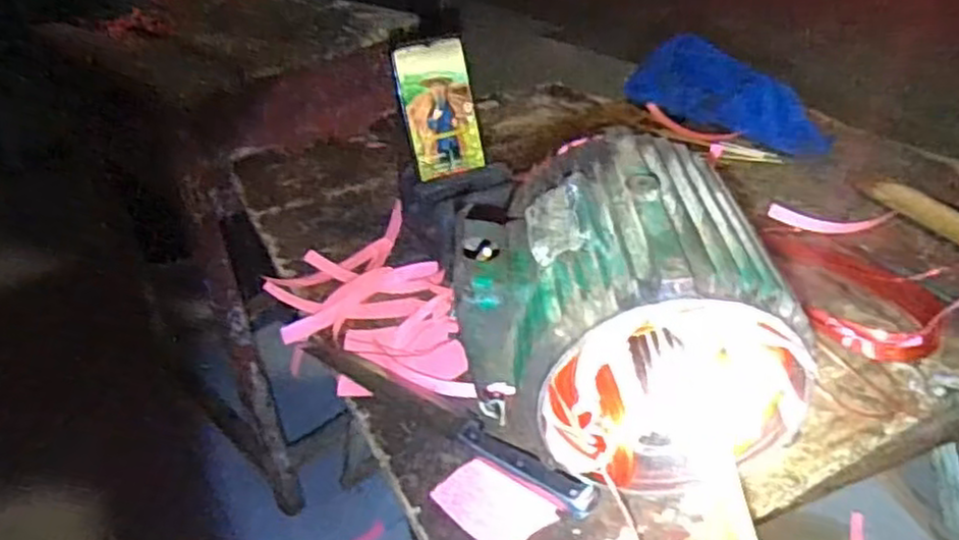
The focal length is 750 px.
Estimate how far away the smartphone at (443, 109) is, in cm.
74.6
